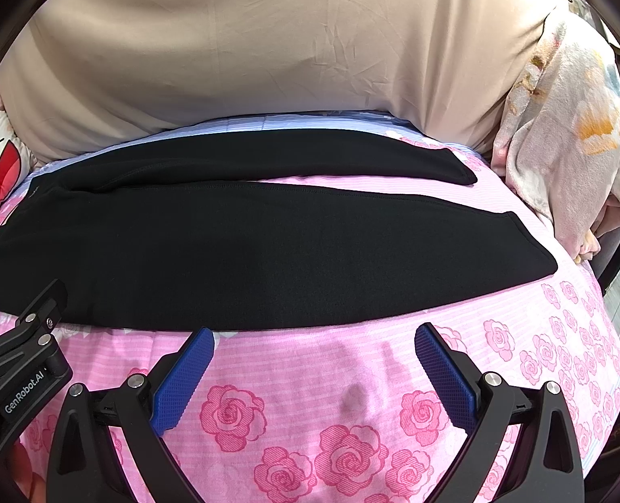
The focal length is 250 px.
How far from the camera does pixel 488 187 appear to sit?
1.099 feet

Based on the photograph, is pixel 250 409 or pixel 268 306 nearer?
pixel 250 409

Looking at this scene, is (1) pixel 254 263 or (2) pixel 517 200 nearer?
(1) pixel 254 263

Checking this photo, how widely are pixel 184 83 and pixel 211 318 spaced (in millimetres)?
345

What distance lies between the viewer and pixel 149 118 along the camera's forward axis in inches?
11.80

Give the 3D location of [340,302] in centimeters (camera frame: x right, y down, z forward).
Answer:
(2.2, 3.6, 17.4)

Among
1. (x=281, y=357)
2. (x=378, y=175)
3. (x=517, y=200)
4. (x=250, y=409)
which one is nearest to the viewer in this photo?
(x=250, y=409)

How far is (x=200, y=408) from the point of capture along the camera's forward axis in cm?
11.8

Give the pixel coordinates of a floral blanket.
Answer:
[564, 149]

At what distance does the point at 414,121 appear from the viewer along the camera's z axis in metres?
0.41

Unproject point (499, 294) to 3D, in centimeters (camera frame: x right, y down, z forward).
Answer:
(19.0, 4.2, 19.3)

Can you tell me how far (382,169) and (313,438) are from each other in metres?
0.28

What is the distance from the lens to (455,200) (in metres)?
0.28

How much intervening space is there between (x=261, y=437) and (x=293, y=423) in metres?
0.02

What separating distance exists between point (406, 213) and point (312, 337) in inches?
6.40

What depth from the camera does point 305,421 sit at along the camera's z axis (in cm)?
12.1

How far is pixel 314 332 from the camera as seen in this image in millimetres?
160

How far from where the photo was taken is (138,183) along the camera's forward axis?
230 millimetres
